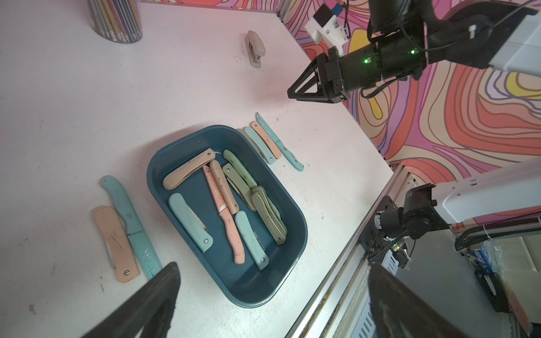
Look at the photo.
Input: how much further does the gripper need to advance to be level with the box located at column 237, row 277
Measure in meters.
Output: ~0.124 meters
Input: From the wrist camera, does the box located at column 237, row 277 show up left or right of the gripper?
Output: Left
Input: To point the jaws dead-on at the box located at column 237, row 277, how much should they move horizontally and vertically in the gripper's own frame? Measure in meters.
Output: Left: 0.051 meters / down: 0.186 meters
